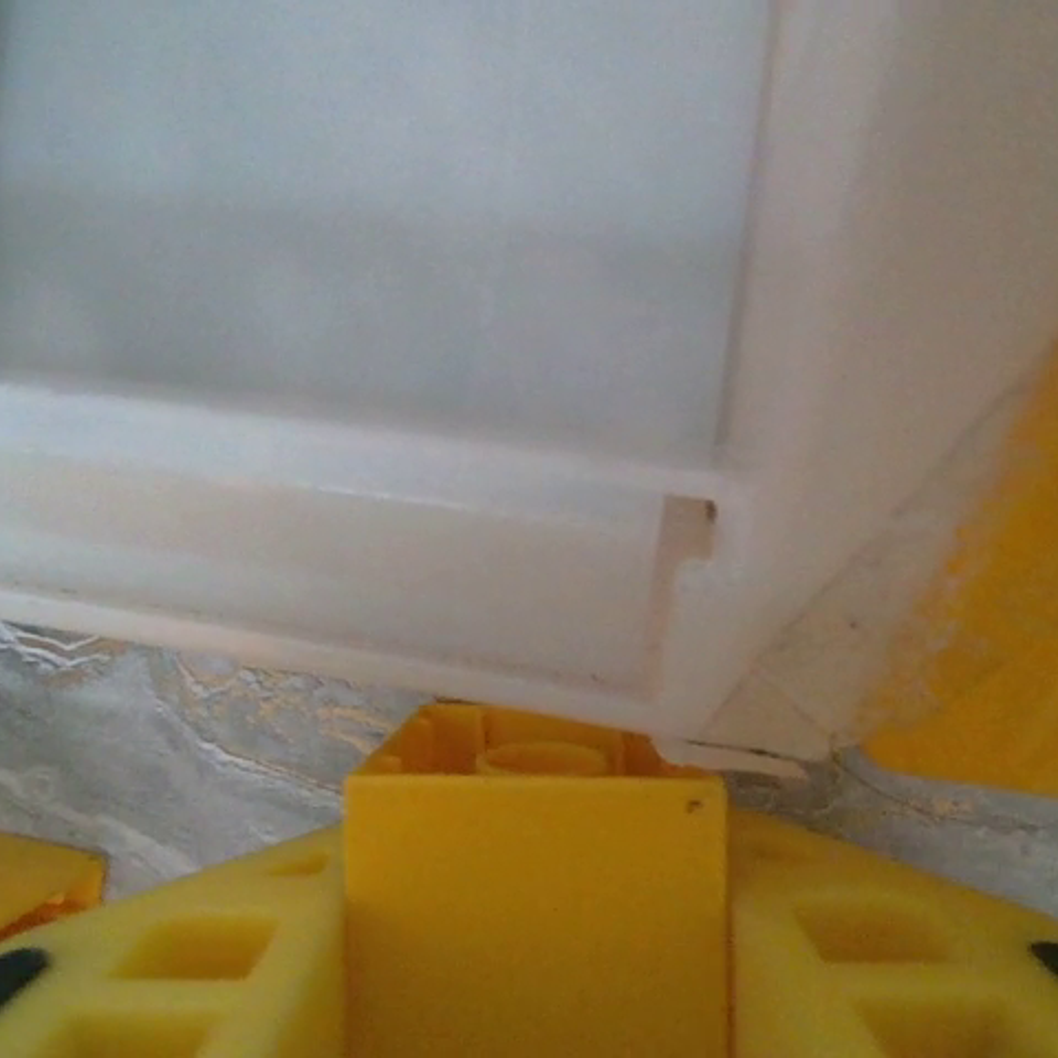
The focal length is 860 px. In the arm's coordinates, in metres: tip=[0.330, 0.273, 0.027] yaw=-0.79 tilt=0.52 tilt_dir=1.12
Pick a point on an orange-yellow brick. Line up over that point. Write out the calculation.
Orange-yellow brick: pixel (536, 882)
Where the gripper would land: (537, 855)
Error right in the picture ≈ 0.004 m
Error up in the picture ≈ 0.005 m (measured parallel to the ground, though from here the point appears below the landing spot)
Picture right, in the arm's axes = (cos(yaw), sin(yaw)) = (cos(-0.79), sin(-0.79)) = (0.704, -0.710)
Picture up, in the arm's axes = (-sin(yaw), cos(yaw)) = (0.710, 0.704)
Move = error right · picture right + error up · picture up = 0.004 · (0.704, -0.710) + 0.005 · (0.710, 0.704) = (0.006, 0.001) m
New position = tip + move = (0.330, 0.273) + (0.006, 0.001) = (0.336, 0.274) m
Distance to move = √(0.006² + 0.001²) = 0.006 m
Lined up already (within 0.02 m)? 0.006 < 0.02, so yes
